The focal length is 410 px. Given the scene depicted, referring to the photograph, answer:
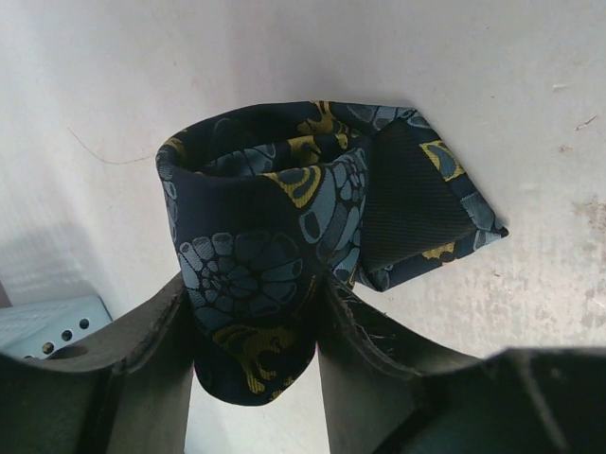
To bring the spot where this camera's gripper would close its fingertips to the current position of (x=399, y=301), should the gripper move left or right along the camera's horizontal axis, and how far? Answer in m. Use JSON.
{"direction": "right", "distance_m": 0.059}

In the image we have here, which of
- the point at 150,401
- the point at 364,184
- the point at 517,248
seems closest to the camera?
the point at 150,401

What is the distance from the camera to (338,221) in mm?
112

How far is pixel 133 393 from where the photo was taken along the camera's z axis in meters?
0.067

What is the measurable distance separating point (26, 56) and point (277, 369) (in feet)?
0.846

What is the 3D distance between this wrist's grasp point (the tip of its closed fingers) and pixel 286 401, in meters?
0.143

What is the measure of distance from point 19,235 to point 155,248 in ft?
0.590

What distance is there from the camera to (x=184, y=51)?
18.7 cm

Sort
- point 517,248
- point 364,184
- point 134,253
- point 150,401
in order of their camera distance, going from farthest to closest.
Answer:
point 134,253, point 517,248, point 364,184, point 150,401

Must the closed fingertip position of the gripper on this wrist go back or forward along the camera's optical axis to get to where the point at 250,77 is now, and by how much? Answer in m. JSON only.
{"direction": "forward", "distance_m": 0.029}

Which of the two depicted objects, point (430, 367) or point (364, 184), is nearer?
point (430, 367)

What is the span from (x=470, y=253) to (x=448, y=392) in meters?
0.121

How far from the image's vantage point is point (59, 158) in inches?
10.55

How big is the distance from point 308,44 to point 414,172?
0.065m

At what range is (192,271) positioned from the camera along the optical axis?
10.3cm

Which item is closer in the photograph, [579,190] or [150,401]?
[150,401]

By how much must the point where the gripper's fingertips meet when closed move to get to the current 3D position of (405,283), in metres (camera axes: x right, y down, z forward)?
(0.061, 0.007, 0.035)

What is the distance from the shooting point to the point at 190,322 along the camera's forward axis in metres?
0.116

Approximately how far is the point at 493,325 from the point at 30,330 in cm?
28.6

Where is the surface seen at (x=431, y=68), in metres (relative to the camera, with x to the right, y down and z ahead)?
(0.044, -0.055, 0.145)

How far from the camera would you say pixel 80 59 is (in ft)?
0.722

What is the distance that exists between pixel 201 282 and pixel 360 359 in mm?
44

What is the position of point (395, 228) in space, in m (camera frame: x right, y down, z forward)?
(0.036, 0.001, 0.167)

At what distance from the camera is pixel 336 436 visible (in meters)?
0.116

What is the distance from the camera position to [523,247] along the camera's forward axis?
155 mm

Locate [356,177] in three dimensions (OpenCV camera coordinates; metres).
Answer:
(0.015, -0.014, 0.120)

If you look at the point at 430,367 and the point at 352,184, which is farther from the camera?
the point at 352,184
